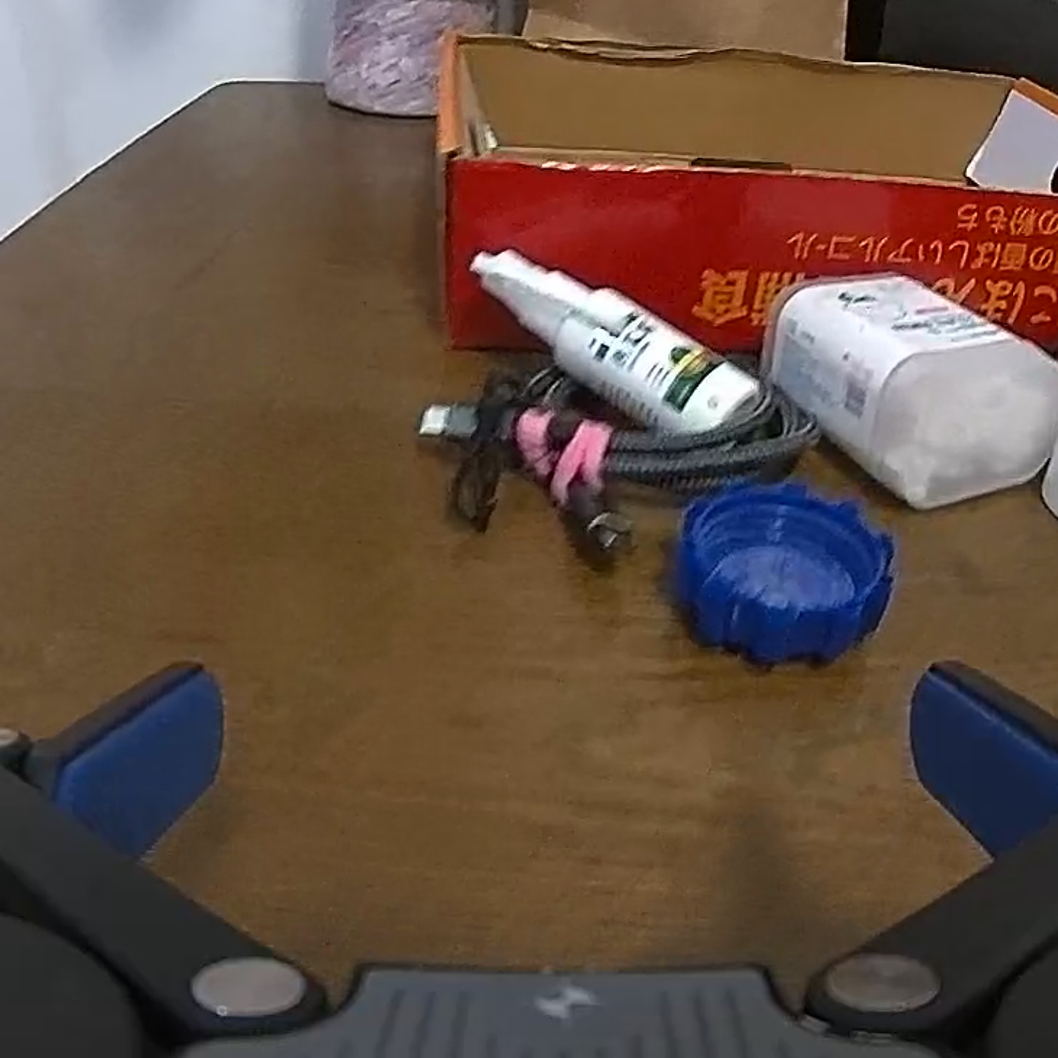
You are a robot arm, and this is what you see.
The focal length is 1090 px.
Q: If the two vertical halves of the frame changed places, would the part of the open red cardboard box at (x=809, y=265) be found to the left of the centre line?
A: Yes.
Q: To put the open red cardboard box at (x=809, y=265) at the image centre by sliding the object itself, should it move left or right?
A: Left.
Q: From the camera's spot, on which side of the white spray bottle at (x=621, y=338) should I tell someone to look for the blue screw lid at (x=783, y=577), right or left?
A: Right.
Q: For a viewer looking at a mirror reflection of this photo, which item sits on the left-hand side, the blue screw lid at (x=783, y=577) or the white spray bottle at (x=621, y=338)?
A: The blue screw lid.
